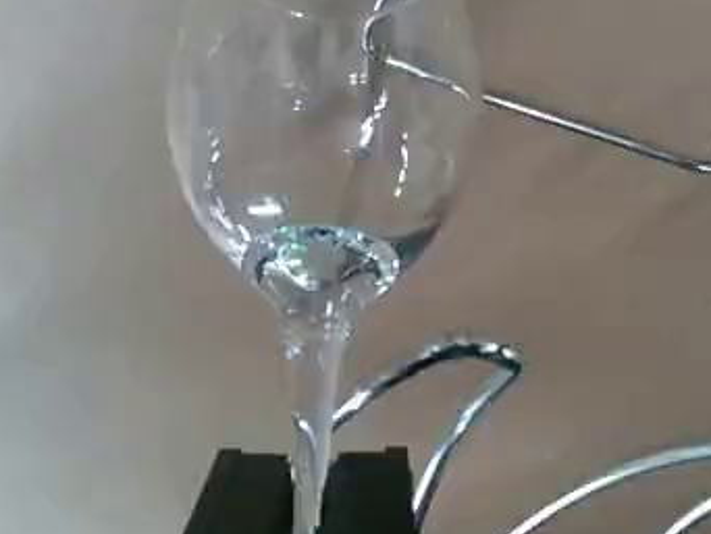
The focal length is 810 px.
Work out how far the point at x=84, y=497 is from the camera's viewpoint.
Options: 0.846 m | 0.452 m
0.846 m
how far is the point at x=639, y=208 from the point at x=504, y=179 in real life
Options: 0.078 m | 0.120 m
0.078 m
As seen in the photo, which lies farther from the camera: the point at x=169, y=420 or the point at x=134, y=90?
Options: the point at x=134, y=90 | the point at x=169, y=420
the point at x=169, y=420
